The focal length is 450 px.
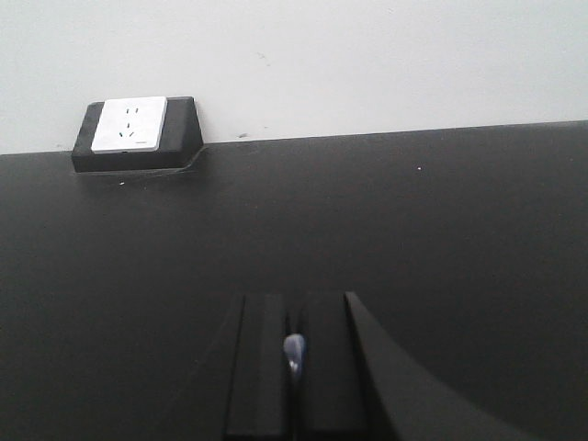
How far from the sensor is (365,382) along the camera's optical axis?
0.270 feet

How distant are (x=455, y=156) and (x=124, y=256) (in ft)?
1.221

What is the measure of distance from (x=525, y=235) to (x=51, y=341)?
36.3cm

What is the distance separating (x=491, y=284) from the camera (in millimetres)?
320

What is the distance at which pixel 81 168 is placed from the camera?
594mm

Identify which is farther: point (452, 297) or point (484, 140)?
point (484, 140)

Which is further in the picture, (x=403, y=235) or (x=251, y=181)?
(x=251, y=181)

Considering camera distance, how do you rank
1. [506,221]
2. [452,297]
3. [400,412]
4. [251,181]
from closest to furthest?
[400,412], [452,297], [506,221], [251,181]

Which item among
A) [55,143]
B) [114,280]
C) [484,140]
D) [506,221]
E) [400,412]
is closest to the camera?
[400,412]

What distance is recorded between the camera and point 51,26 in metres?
0.602

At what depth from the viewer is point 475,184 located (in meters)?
0.464

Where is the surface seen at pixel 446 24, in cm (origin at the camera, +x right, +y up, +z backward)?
(18.6, 22.1, -55.5)

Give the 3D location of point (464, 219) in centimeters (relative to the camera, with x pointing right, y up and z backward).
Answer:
(15.1, -1.1, -40.4)

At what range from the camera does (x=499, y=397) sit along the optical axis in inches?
9.33

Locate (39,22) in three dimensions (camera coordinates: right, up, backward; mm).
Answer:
(-334, 242, -601)

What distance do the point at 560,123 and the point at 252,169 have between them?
15.66 inches

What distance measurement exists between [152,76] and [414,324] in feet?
1.623

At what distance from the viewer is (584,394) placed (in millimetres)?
233

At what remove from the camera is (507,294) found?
309mm

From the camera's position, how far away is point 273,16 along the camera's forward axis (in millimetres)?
571

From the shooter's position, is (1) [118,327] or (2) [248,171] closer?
(1) [118,327]

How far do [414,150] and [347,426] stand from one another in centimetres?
51.1

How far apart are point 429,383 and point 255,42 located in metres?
0.569
